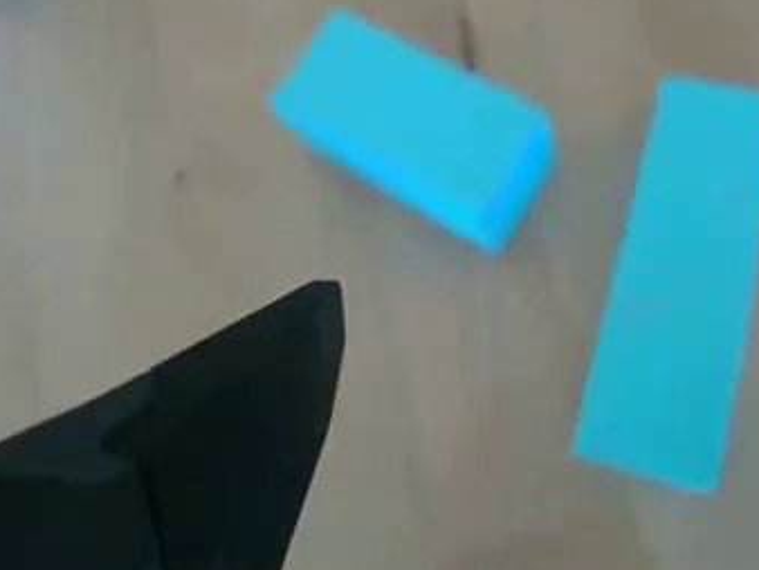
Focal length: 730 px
In image pixels, stepping by dx = x of the long mint bar minus x of the shorter mint block near (414, 129) moves you which way, right or left?
Answer:
Right.
In image pixels, stepping by dx = x of the shorter mint block near (414, 129) minus x of the long mint bar moves you which way, right or left?
Answer:
Left.
Scrolling through this picture from its lower end, which of the long mint bar or the shorter mint block near (414, 129) do you come across first?
Answer:
The long mint bar.
For a loop over y counting up from 0 in top-left-origin pixel coordinates, which is reached first, the long mint bar or the shorter mint block near (414, 129)?
Answer:
The shorter mint block.
